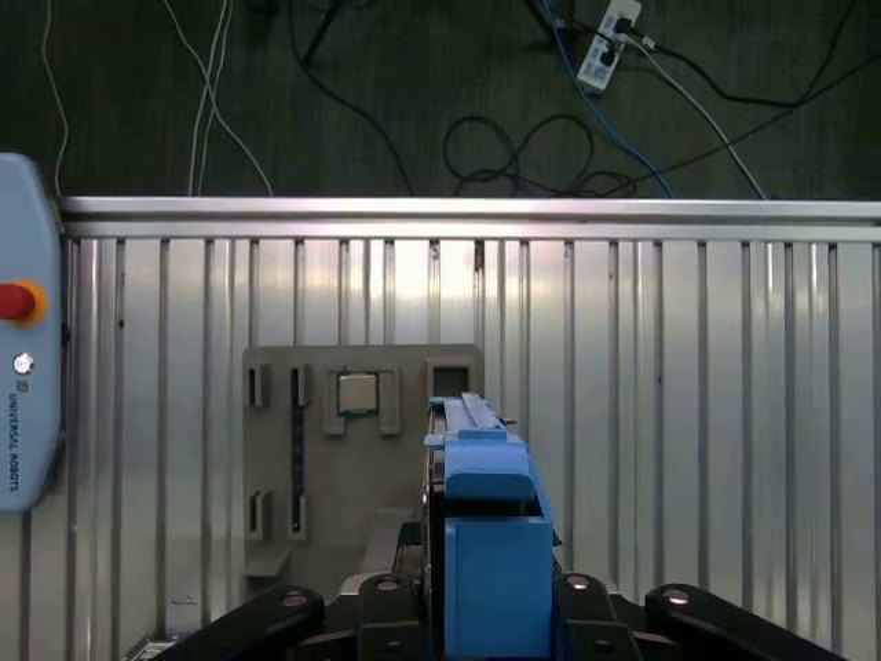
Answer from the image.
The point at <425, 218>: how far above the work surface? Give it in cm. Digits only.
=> 0.0
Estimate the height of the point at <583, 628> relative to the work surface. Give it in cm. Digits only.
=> 39.0
